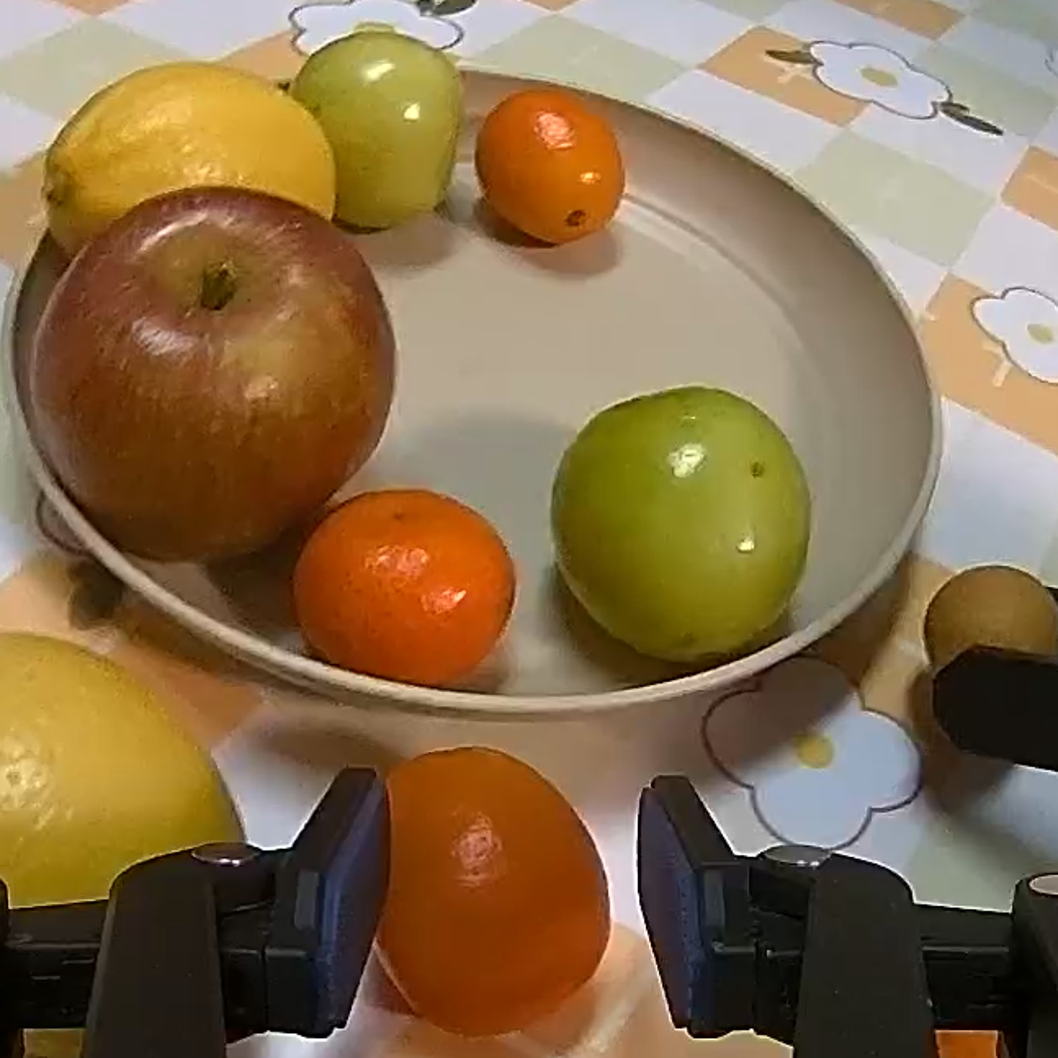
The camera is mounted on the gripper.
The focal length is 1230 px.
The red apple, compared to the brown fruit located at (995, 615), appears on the left side in the image.
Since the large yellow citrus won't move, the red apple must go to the left in the image to meet it.
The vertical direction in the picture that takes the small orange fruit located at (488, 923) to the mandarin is up.
